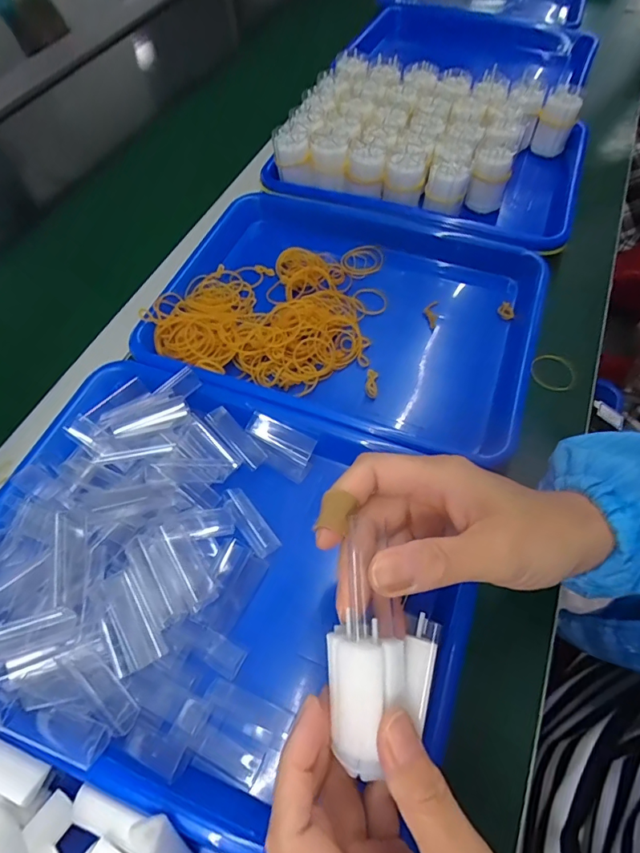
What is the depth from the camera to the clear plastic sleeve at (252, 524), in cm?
32.7
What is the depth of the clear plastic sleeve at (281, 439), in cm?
35.2
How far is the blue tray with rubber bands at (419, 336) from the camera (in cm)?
43.8
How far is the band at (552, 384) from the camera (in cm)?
40.7
